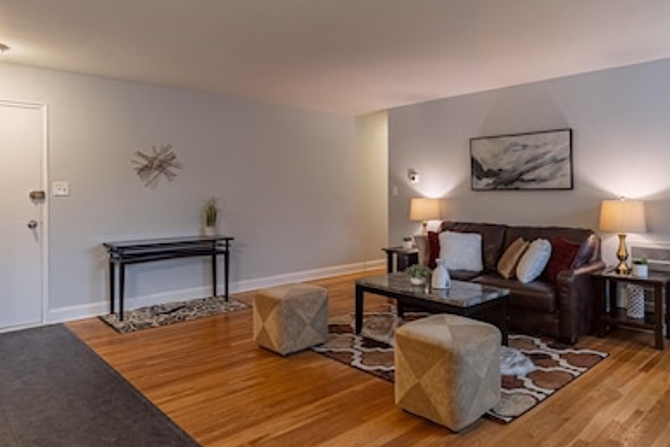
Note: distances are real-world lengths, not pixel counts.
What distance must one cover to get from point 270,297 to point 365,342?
0.82 metres

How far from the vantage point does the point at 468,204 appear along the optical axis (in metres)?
5.31

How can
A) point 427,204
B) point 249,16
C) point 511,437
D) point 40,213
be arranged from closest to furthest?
1. point 511,437
2. point 249,16
3. point 40,213
4. point 427,204

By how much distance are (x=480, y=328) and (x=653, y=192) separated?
94.1 inches

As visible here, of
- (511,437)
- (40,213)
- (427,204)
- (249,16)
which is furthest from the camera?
(427,204)

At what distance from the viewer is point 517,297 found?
382 cm

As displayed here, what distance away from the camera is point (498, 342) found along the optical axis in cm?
257

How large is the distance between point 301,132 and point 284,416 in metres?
4.32

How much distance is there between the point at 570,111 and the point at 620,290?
1706 mm

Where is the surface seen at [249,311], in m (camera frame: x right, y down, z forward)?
(-0.82, 0.87, 5.02)

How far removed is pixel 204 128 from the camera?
5581mm

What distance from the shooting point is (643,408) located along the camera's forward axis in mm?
2551

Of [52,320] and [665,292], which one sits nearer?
[665,292]

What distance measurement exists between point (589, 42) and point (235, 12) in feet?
8.33

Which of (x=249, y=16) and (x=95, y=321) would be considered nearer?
(x=249, y=16)

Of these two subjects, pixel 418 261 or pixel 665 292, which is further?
pixel 418 261

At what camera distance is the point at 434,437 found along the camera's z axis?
2.38 metres

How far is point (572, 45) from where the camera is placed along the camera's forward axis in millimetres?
3437

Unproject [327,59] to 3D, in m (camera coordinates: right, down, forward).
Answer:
(-0.05, -1.40, 4.07)

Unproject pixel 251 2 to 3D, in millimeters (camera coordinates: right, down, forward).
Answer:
(-489, -1338, 2915)

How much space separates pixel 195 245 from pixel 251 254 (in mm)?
866

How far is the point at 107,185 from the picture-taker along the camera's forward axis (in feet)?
16.5

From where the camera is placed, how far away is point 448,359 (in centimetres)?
239
